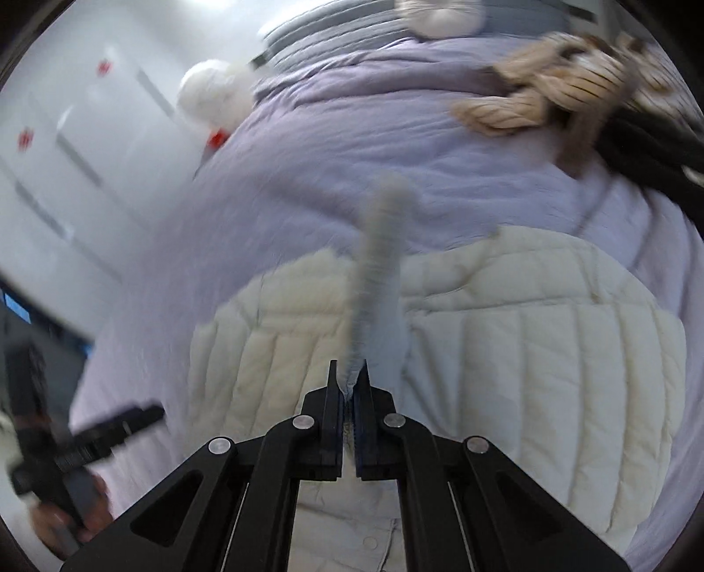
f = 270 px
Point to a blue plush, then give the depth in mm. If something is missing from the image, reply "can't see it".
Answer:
can't see it
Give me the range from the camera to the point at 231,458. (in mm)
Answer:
The distance between the camera and the point at 231,458 comes out to 62 mm.
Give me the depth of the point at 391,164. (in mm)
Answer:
From where the picture was taken, the point at 391,164 is about 426 mm away.
